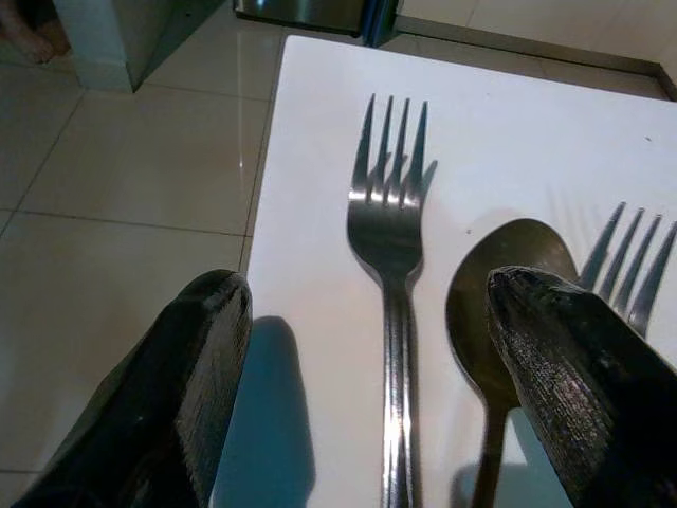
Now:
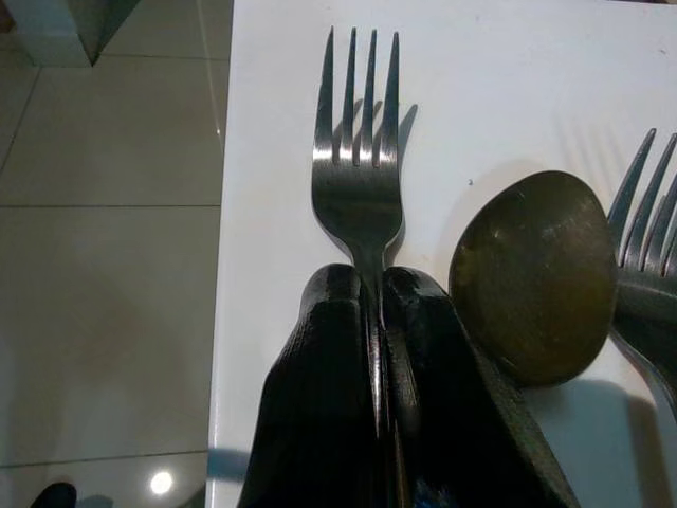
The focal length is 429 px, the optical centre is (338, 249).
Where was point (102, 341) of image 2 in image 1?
[106, 353]
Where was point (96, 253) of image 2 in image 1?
[113, 266]
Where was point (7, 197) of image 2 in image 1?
[38, 205]
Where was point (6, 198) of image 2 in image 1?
[37, 205]
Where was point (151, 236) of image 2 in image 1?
[168, 256]
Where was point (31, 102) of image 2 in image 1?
[73, 119]
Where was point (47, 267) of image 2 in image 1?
[64, 275]
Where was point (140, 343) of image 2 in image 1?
hidden
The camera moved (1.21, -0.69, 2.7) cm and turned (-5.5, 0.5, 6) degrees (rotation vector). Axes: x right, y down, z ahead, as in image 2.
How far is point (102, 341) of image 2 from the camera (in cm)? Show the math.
Same point in image 1: (106, 353)
Lens distortion: small
With the camera's turn undone = (106, 353) rotated by (5.5, -0.5, -6) degrees = (116, 334)
Disparity in x = 116 - 102 = 14 px
Pixels from centre = 116 - 338 = -222 px
Depth = (focal length * move right - pixels from centre * move ahead) / disparity = (429 * 1.21 - (-222) * 2.7) / 14 = (519.09 - (-599.4)) / 14 = 1118.49 / 14 = 79.9 cm
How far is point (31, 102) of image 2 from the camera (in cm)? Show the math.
Same point in image 1: (73, 119)
Lens distortion: small
With the camera's turn undone = (73, 119) rotated by (5.5, -0.5, -6) degrees = (44, 102)
Disparity in x = 44 - 31 = 13 px
Pixels from centre = 44 - 338 = -294 px
Depth = (focal length * move right - pixels from centre * move ahead) / disparity = (429 * 1.21 - (-294) * 2.7) / 13 = (519.09 - (-793.8)) / 13 = 1312.89 / 13 = 101.0 cm
